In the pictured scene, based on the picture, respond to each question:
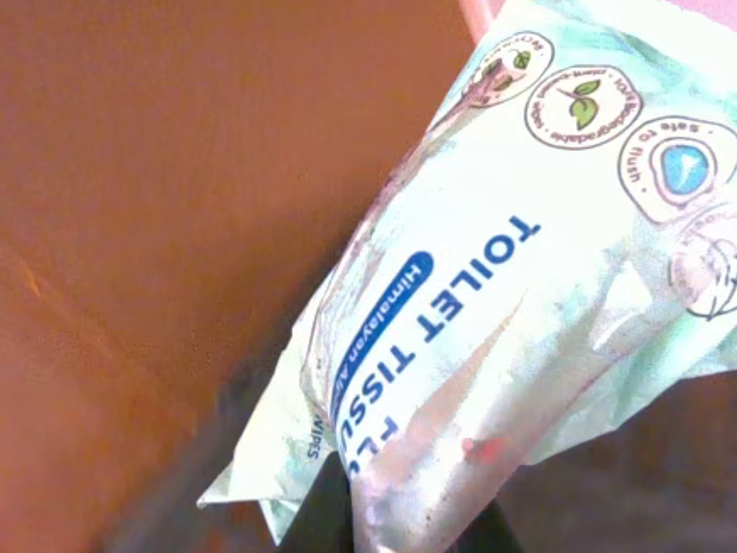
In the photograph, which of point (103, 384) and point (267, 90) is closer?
point (103, 384)

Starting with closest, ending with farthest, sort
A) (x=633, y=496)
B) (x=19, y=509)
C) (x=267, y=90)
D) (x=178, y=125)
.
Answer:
(x=19, y=509)
(x=178, y=125)
(x=267, y=90)
(x=633, y=496)

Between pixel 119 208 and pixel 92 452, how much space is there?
4.27 inches

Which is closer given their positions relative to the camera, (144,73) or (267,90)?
(144,73)

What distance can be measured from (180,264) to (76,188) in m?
0.056

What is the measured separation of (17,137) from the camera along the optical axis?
0.223 metres

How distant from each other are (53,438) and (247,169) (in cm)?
15.4

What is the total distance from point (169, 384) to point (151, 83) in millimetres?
141

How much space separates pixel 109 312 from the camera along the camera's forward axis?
9.89 inches

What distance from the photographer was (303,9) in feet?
1.041

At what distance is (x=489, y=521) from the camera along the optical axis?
0.068 meters

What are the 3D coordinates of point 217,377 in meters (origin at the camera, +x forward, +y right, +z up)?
(0.291, -0.078, -0.053)

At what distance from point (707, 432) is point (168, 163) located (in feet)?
1.159

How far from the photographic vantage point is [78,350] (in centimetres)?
24.3

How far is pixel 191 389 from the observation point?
0.280 meters

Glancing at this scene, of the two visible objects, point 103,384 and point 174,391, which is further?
point 174,391

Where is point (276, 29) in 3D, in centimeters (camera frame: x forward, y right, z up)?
(30.4, -5.0, 13.5)

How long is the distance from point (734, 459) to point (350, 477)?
36.1 centimetres

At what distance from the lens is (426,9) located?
1.309 feet

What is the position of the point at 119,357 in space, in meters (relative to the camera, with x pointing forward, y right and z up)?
(0.255, -0.112, -0.037)

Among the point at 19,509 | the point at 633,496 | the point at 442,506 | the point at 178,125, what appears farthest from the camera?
the point at 633,496

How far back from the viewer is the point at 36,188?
229mm

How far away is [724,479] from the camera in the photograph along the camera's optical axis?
34.2cm
